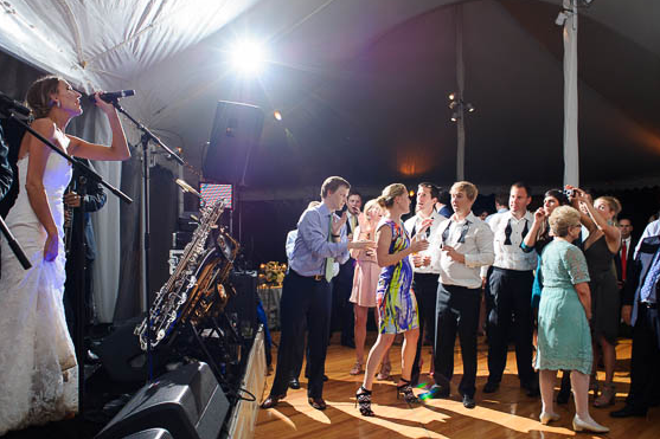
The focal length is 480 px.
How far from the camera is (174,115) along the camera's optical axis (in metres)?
6.00

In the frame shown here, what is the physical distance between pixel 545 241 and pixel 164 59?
366 centimetres

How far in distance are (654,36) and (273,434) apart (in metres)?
6.93

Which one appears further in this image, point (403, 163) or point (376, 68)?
point (403, 163)

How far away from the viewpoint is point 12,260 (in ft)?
6.56

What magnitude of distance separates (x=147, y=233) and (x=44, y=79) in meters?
0.88

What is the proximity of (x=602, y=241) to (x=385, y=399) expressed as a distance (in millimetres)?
2043

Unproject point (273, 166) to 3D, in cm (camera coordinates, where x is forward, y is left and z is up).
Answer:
(1071, 127, 120)

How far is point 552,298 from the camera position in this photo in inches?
122

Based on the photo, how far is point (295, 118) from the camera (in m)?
9.76

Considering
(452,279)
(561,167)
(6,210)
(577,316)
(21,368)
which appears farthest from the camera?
(561,167)

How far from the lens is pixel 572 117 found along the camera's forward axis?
4370 mm

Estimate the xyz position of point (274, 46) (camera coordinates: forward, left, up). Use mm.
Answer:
(6006, 696, 2172)

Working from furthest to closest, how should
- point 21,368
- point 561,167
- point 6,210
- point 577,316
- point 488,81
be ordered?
1. point 561,167
2. point 488,81
3. point 577,316
4. point 6,210
5. point 21,368

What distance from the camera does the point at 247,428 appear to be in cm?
262

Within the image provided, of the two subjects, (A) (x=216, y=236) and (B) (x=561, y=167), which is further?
(B) (x=561, y=167)

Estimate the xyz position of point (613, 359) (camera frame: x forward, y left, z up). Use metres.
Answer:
(3.58, -2.16, -1.07)

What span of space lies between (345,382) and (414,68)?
21.8 feet

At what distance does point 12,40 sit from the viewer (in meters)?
2.45

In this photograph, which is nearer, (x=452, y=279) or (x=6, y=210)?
(x=6, y=210)

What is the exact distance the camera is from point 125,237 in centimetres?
538

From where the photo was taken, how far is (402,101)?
9.55 meters

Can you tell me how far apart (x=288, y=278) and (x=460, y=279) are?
130cm
